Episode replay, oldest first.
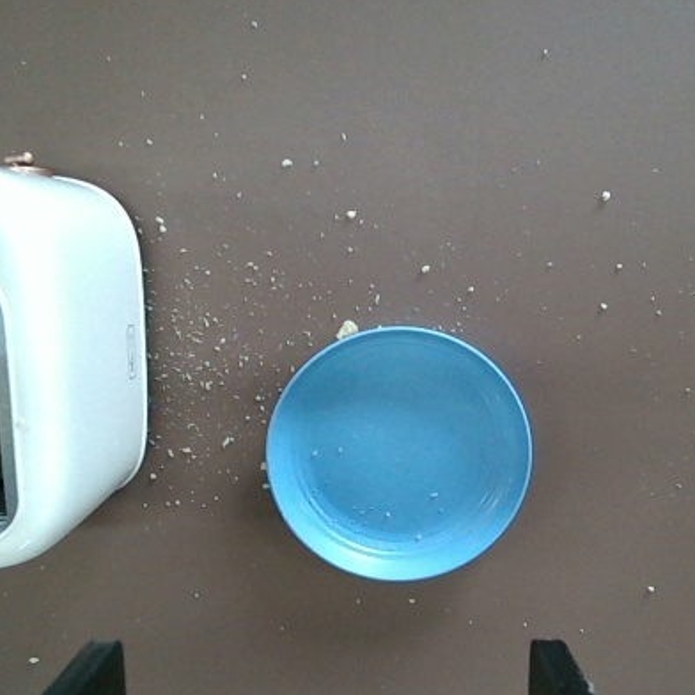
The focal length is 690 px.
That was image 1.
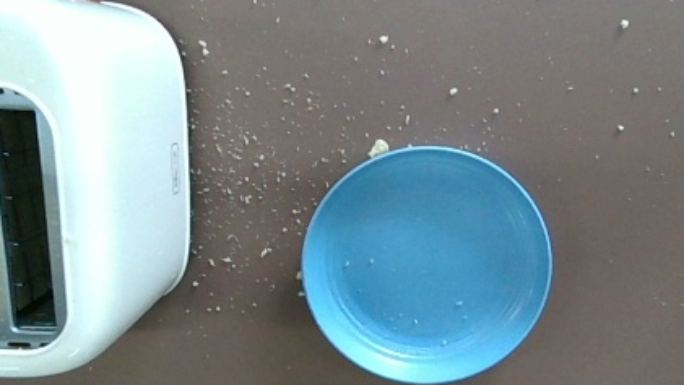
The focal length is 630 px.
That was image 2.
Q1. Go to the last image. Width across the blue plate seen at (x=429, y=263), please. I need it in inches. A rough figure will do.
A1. approximately 8 inches

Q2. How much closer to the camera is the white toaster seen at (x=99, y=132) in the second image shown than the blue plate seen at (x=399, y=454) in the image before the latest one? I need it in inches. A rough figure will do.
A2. 7 inches

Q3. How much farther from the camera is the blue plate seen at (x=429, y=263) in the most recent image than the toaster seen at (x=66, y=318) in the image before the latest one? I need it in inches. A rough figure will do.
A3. 6 inches

